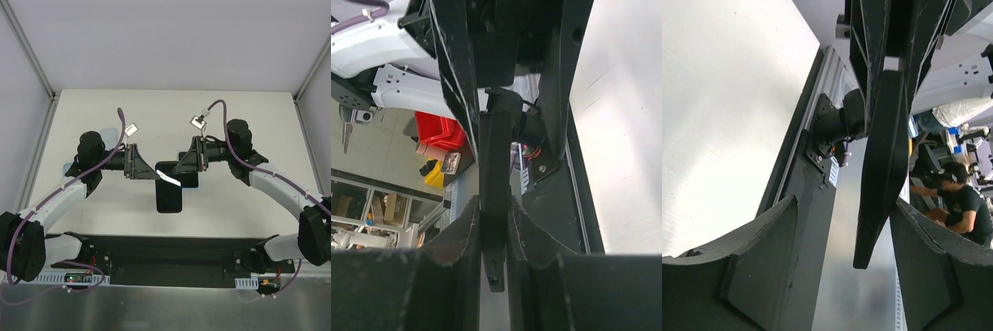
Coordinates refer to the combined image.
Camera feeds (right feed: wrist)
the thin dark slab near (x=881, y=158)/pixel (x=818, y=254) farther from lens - pixel (x=818, y=254)
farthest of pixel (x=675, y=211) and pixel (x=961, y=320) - pixel (x=675, y=211)
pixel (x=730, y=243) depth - 8.4 cm
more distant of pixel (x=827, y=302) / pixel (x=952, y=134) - pixel (x=952, y=134)
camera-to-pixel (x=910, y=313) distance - 9.9 cm
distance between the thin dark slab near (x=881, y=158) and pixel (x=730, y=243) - 7.1 cm
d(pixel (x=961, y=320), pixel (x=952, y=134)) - 267.6 cm
